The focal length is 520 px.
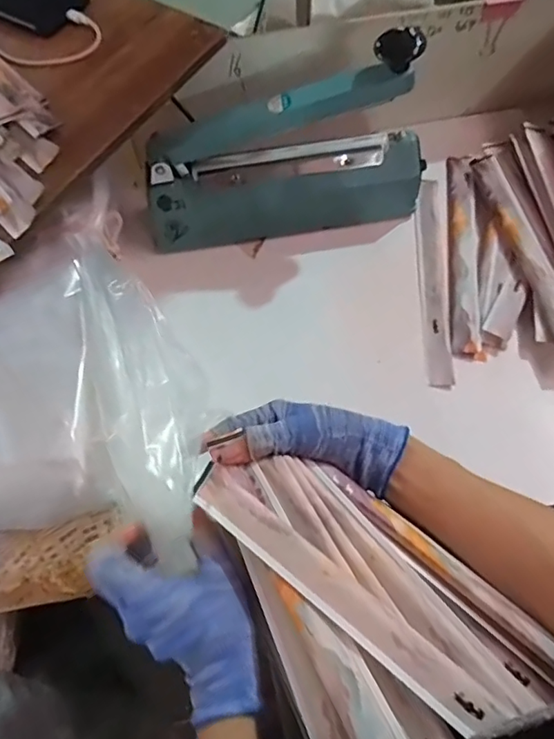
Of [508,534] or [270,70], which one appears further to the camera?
[270,70]

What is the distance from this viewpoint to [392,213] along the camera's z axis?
61.7 cm

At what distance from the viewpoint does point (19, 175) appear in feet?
1.498

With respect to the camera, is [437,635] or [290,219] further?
[290,219]

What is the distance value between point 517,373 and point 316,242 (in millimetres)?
267

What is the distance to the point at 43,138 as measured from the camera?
473 millimetres

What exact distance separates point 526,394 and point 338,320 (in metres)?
0.206

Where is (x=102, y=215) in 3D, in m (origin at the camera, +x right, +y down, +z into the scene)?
(-0.181, -0.160, 0.540)

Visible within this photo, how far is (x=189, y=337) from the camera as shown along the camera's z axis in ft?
1.770

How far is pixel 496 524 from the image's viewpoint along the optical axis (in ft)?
1.105

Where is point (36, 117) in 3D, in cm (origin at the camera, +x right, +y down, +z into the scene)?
(-22.2, -23.3, 48.0)

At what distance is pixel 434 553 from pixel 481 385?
0.235 metres

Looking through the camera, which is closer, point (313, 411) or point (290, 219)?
point (313, 411)

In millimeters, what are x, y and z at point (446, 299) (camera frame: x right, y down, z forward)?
(185, -76, 568)

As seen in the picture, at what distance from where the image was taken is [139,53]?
0.533 meters

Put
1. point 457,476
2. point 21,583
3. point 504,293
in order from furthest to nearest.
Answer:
point 504,293, point 21,583, point 457,476

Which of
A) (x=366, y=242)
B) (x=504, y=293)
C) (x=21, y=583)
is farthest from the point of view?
(x=366, y=242)

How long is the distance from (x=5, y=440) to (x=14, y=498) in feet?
0.155

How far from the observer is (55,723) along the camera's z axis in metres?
0.493

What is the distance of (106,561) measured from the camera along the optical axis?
1.069 feet

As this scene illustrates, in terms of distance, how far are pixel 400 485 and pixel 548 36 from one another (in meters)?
0.587

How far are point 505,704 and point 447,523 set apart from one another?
0.105 metres

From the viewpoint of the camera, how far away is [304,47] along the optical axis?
0.589 m
